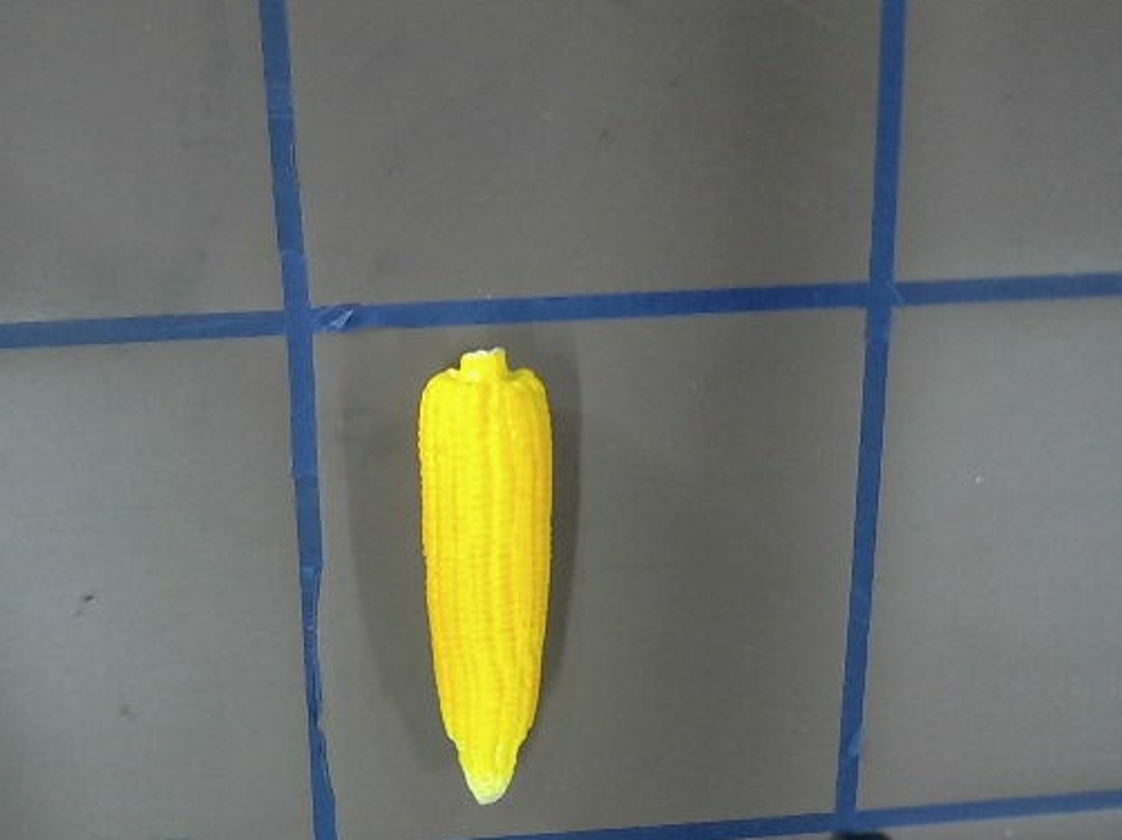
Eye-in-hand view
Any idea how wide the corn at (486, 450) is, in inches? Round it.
2 inches
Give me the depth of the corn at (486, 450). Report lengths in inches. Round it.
15 inches
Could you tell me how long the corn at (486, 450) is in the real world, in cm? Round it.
19 centimeters
